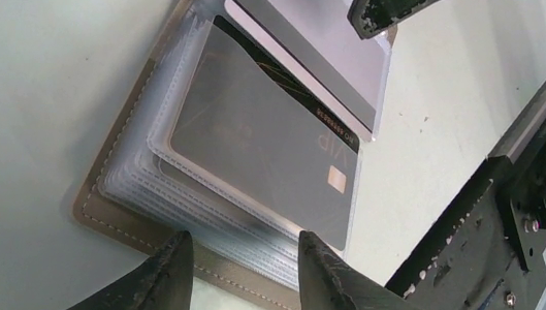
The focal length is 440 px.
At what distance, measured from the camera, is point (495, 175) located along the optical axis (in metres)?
0.31

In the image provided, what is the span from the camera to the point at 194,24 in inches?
5.90

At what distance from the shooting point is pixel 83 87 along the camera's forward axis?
13.4cm

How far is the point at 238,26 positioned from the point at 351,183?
0.250 feet

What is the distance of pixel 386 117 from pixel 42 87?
0.17m

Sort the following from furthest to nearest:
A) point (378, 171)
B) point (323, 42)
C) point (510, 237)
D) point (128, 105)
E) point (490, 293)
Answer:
point (510, 237) > point (490, 293) > point (378, 171) > point (323, 42) > point (128, 105)

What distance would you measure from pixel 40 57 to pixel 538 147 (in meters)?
0.34

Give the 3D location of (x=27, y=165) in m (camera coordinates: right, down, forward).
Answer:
(-0.070, 0.003, 0.122)

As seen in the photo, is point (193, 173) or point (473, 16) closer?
point (193, 173)

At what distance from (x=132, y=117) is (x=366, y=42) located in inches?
4.64

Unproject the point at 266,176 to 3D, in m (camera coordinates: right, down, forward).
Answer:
(-0.002, 0.007, 0.152)

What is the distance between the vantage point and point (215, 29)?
0.484 ft

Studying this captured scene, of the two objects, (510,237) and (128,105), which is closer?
(128,105)

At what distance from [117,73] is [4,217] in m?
0.06

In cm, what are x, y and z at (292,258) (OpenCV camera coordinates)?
(0.7, 3.7, 15.8)

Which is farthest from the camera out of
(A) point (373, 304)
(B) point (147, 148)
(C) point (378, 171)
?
(C) point (378, 171)

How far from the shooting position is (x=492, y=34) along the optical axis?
0.32 meters

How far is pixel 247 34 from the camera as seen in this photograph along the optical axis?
156 mm

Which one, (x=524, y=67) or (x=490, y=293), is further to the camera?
(x=524, y=67)

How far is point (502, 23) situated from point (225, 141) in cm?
27.7

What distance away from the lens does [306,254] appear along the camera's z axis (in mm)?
121

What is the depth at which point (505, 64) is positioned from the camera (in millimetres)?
334

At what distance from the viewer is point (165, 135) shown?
127mm
